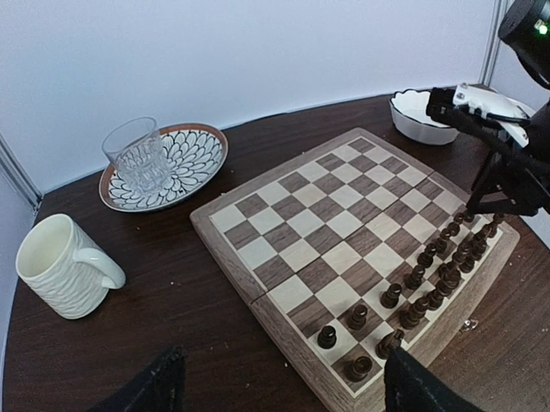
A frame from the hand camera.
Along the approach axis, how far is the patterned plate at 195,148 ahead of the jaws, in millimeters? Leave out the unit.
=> 391
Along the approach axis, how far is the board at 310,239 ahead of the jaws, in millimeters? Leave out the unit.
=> 194
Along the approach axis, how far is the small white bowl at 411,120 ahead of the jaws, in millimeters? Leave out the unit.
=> 370
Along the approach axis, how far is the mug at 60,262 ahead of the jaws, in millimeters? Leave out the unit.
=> 122
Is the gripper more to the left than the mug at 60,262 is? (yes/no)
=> No
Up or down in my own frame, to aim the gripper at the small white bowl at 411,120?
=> up
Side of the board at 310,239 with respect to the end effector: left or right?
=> right
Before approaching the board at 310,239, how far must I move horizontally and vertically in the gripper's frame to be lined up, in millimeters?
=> 25 right / 57 down
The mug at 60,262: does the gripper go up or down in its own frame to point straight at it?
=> down
